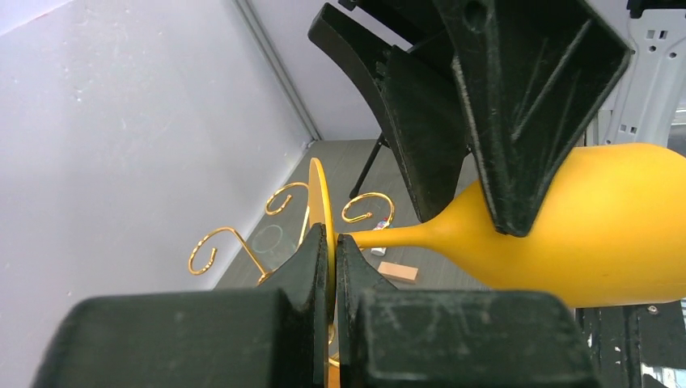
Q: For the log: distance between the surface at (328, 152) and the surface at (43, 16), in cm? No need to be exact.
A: 66
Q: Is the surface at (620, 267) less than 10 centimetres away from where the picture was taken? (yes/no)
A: No
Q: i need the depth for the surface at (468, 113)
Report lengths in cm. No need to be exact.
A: 12
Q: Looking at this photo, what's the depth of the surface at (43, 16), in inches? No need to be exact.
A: 22
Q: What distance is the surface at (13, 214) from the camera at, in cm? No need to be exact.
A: 54
